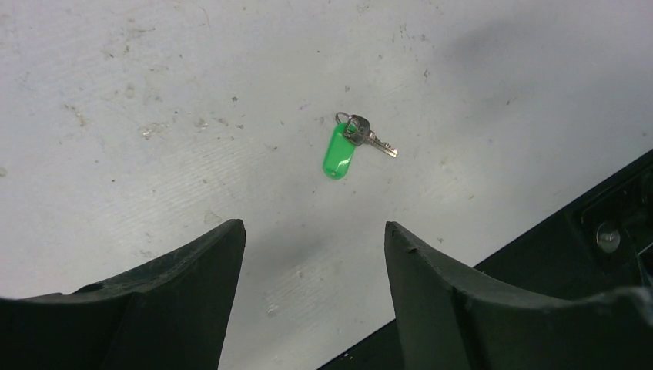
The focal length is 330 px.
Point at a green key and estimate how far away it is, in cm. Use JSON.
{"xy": [339, 156], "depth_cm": 27.7}
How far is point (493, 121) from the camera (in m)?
0.315
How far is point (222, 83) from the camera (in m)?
0.262
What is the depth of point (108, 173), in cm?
24.0
